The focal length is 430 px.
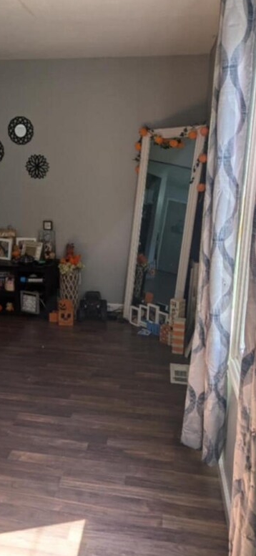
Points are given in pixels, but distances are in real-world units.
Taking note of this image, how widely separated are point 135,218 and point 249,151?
7.37 feet

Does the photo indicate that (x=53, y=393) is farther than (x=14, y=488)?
Yes

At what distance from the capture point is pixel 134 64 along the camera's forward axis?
3869 millimetres

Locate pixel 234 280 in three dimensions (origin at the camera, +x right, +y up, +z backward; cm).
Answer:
(48, -1, -196)

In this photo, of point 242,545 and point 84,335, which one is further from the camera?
point 84,335

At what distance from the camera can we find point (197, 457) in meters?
2.16

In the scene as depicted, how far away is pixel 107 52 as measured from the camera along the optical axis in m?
3.71

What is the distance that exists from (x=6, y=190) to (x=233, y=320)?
119 inches

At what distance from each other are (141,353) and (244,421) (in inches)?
93.5

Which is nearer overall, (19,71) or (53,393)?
(53,393)

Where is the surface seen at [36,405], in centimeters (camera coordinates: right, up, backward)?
(-56, -78, -256)

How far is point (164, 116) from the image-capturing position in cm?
392

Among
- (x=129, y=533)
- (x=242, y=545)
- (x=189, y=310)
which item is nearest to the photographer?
(x=242, y=545)

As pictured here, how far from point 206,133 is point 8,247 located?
2186mm

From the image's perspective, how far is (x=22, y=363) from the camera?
10.2 ft

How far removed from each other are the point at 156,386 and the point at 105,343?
0.82m

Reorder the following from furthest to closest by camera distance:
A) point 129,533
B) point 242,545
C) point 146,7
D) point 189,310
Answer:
point 189,310 → point 146,7 → point 129,533 → point 242,545

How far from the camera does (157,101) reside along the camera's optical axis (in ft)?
12.8

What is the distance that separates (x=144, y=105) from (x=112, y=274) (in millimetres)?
1604

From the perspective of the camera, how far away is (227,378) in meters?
1.97

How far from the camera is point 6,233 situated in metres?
4.27

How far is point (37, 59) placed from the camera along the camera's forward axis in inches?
156

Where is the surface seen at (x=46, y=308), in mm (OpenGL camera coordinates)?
(-807, -298, -4140)
